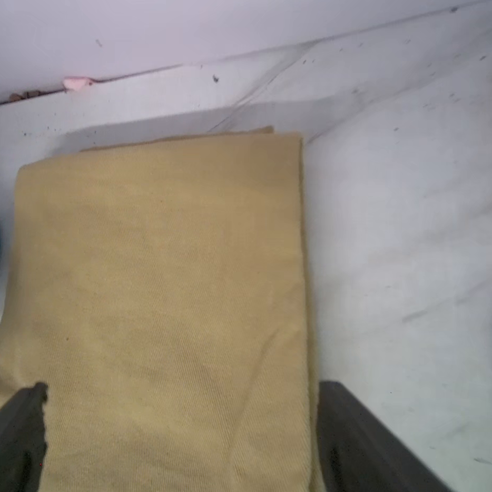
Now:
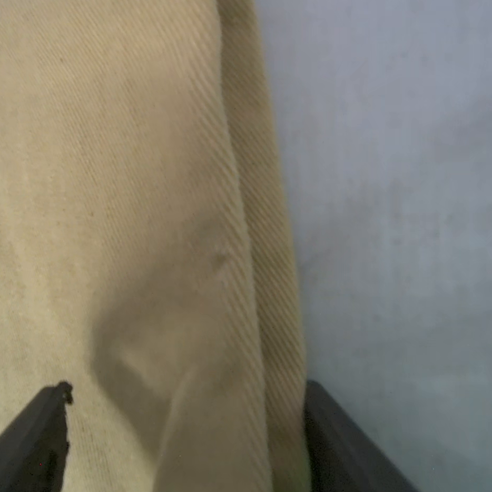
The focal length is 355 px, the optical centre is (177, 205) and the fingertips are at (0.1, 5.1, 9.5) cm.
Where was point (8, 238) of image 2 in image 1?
[160, 270]
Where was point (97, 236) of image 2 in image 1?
[227, 276]
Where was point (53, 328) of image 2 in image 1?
[190, 320]
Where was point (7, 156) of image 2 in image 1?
[169, 228]
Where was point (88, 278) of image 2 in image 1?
[219, 294]
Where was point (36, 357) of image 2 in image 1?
[171, 336]
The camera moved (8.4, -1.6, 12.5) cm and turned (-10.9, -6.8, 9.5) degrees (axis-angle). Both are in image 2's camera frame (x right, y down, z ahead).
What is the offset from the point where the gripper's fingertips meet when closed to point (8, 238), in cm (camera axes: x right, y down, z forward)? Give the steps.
Match in image 1: (160, 270)
Lens distortion: small
Corrected for the turn = (160, 270) rotated by (10.9, 6.8, -9.5) degrees = (207, 200)
Disparity in x = 207 - 8 = 199 px
Pixels from centre = 207 - 177 = 30 px
Depth = (focal length · move right - pixels from centre · move ahead) / disparity = (355 · 8.4 - 30 · 12.5) / 199 = (2982 - 375) / 199 = 2607 / 199 = 13.1 cm
Right of the camera = (x - centre x) · depth / focal length = (8 - 177) · 13.1 / 355 = -6.2 cm
Down from the camera = (y - centre y) · depth / focal length = (238 - 205) · 13.1 / 355 = 1.2 cm
Offset = (right, down, depth) - fingertips = (-6.2, 1.2, 13.1) - (0.1, 5.1, 9.5) = (-6.3, -3.9, 3.6) cm
Between the fingers? no
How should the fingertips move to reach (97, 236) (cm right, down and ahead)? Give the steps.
Match in image 1: (227, 276)
Lens distortion: small
Corrected for the turn = (227, 276) rotated by (10.9, 6.8, -9.5) degrees = (275, 196)
Disparity in x = 275 - 97 = 178 px
Pixels from centre = 275 - 177 = 98 px
Depth = (focal length · move right - pixels from centre · move ahead) / disparity = (355 · 8.4 - 98 · 12.5) / 178 = (2982 - 1225) / 178 = 1757 / 178 = 9.9 cm
Right of the camera = (x - centre x) · depth / focal length = (97 - 177) · 9.9 / 355 = -2.2 cm
Down from the camera = (y - centre y) · depth / focal length = (236 - 205) · 9.9 / 355 = 0.9 cm
Offset = (right, down, depth) - fingertips = (-2.2, 0.9, 9.9) - (0.1, 5.1, 9.5) = (-2.3, -4.2, 0.4) cm
Between the fingers? no
